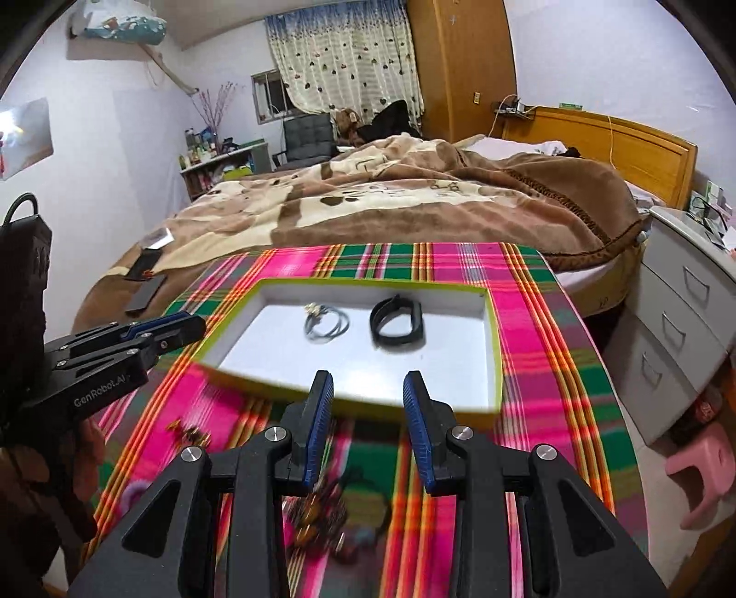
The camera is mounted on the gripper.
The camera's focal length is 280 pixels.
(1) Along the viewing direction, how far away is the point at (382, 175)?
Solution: 103.8 centimeters
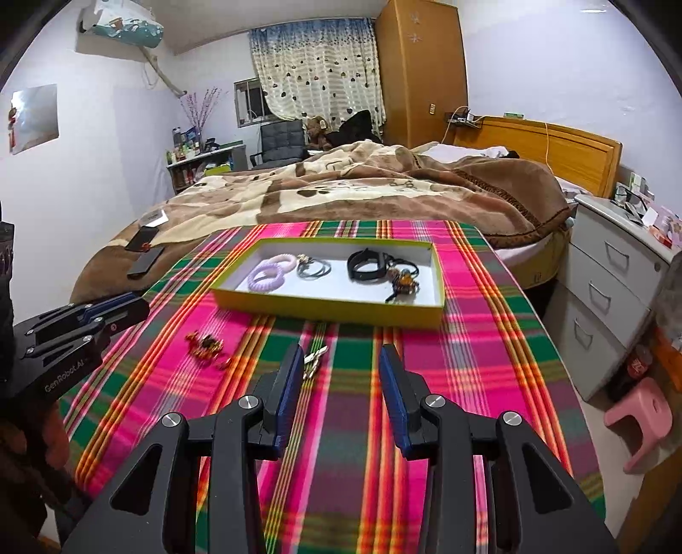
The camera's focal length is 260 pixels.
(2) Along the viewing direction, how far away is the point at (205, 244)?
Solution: 51.4 centimeters
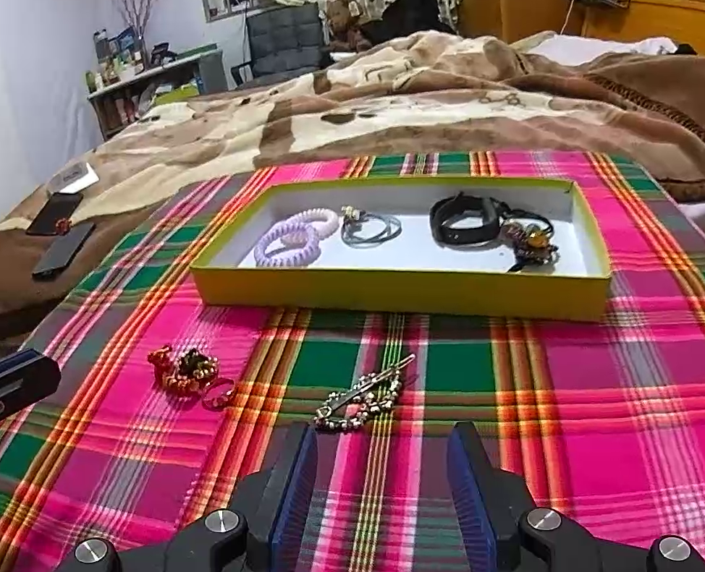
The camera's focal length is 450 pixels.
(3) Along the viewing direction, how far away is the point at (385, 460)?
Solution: 19.2 centimeters
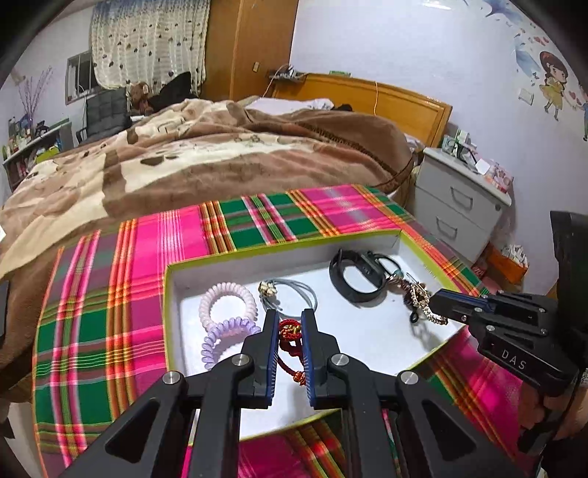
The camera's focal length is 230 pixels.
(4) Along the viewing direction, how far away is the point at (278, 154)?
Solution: 68.2 centimeters
